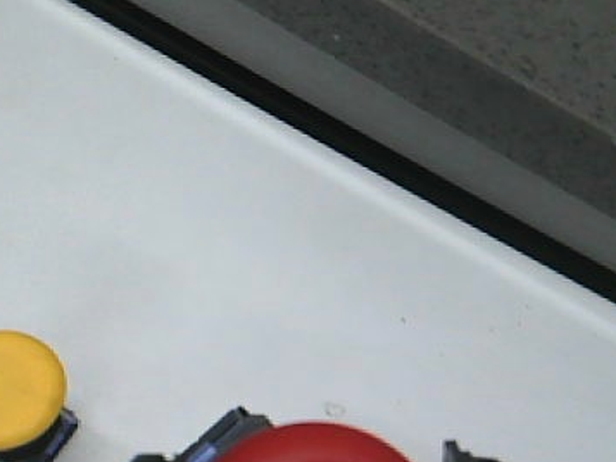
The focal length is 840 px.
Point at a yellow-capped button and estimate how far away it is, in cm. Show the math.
Location: (2, 381)
Edges: (0, 331), (0, 450)
Span in the image = 450 - 331 = 119 px
True span: about 3.7 cm
Distance from the camera = focal length * true span / span in the image = 840 * 3.7 / 119 = 26.1 cm
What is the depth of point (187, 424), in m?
0.34
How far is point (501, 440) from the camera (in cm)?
37.5
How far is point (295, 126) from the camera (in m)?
0.41
